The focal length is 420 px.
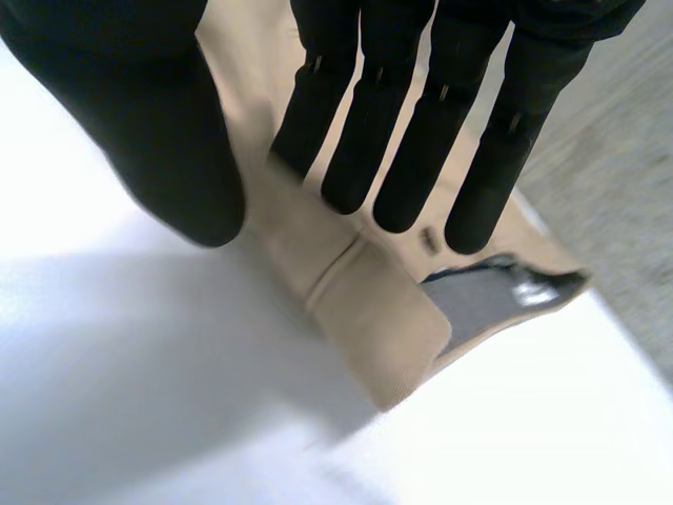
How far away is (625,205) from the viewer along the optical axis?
0.504 m

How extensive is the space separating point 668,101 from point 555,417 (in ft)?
1.332

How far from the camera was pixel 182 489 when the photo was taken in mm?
160

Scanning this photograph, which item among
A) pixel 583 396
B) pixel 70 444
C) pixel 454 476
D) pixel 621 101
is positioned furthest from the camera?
pixel 621 101

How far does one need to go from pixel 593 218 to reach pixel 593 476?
1.093 ft

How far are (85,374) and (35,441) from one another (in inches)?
1.06

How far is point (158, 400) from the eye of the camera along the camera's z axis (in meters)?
0.172

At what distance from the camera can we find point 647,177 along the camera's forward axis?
0.489 metres

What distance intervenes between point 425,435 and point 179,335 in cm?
14.9

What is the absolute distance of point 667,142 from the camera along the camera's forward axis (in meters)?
0.478

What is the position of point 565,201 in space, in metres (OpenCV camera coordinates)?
(0.309, -0.063, 0.547)

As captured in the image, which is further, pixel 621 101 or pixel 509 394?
pixel 621 101

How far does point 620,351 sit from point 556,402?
174 mm

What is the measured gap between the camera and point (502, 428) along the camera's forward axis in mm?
274

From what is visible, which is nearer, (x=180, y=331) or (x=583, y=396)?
(x=180, y=331)

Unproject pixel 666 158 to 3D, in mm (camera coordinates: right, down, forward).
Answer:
(389, -106, 479)

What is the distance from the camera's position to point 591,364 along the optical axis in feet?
1.288

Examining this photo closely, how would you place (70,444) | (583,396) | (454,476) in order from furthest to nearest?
(583,396) > (454,476) > (70,444)

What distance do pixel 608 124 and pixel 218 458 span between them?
0.575 metres

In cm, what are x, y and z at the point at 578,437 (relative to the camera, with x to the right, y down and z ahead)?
(19.1, 14.6, 31.9)

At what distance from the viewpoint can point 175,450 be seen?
0.165 metres

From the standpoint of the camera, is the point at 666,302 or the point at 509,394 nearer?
the point at 509,394

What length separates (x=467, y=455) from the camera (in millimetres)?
247
